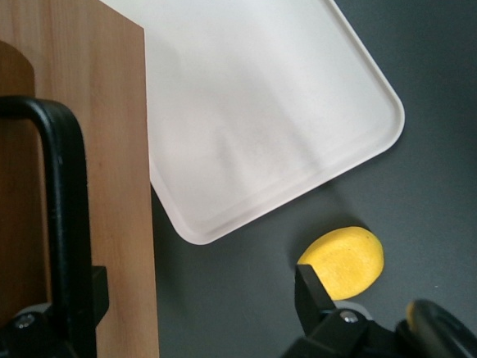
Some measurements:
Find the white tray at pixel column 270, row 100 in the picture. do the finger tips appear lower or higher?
lower
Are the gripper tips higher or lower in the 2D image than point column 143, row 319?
higher
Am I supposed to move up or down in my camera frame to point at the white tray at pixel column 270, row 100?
up
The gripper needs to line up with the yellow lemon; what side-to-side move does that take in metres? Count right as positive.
+0.122
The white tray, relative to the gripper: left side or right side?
right
